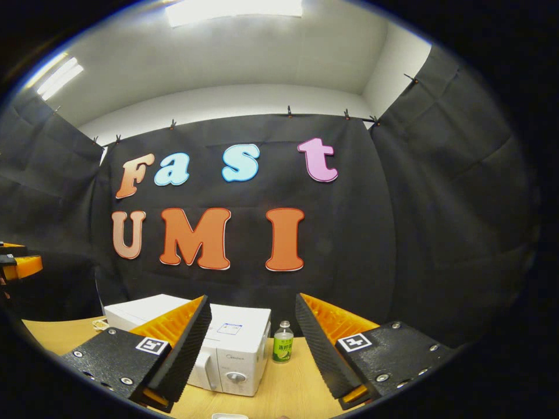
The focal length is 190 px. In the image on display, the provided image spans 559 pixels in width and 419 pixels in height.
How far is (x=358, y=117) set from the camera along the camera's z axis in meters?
1.06

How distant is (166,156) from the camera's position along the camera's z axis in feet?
2.73

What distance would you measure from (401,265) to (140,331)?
89.3 centimetres

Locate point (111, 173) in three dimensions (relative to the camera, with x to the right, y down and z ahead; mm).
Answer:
(-1049, -278, 790)

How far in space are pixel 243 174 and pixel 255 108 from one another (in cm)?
118.7

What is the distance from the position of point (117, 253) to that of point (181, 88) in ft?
6.92

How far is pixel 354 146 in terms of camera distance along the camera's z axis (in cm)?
90.0

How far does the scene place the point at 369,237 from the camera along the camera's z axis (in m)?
0.74

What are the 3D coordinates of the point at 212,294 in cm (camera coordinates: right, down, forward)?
(-26.5, 40.2, 65.2)

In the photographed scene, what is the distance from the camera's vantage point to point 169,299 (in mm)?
469

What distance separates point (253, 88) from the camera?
165.4 cm

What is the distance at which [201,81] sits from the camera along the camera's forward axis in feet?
4.82

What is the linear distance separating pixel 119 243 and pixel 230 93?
1.92 meters

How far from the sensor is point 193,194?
2.557ft

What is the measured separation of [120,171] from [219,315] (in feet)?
3.55

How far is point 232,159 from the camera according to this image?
0.84 metres

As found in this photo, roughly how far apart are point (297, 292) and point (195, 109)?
1.97 metres

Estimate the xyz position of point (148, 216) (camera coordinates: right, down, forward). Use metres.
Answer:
(-0.631, 0.034, 0.732)

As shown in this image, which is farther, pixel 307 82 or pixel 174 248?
pixel 307 82

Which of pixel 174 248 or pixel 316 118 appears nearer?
pixel 174 248

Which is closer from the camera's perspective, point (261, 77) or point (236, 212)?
point (236, 212)
